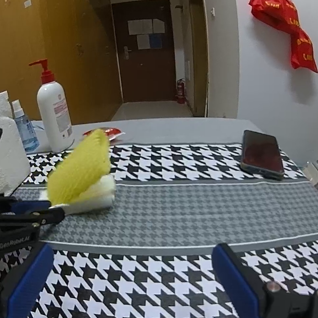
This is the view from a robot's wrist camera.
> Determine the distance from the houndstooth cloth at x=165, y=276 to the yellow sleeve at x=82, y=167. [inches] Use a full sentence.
The segment joining the houndstooth cloth at x=165, y=276 and the yellow sleeve at x=82, y=167 has a length of 5.4 inches.
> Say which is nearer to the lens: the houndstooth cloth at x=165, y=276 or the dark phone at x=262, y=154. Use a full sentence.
In the comparison between the houndstooth cloth at x=165, y=276 and the dark phone at x=262, y=154, the closer to the camera is the houndstooth cloth.
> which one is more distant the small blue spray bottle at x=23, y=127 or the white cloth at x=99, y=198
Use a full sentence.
Out of the small blue spray bottle at x=23, y=127 and the white cloth at x=99, y=198, the one further from the camera is the small blue spray bottle.
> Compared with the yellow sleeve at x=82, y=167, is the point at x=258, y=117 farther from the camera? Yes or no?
yes
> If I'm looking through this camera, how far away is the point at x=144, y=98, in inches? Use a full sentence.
Seen from the camera, the point at x=144, y=98 lies at a depth of 148.1 inches.
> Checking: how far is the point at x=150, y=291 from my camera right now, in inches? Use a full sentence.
The z-distance from the camera to the point at x=150, y=291 is 5.6 inches.
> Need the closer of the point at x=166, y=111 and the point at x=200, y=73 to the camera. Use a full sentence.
Between the point at x=166, y=111 and the point at x=200, y=73, the lens is nearest to the point at x=200, y=73.
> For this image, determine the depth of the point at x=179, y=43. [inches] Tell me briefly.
The depth of the point at x=179, y=43 is 127.5 inches.
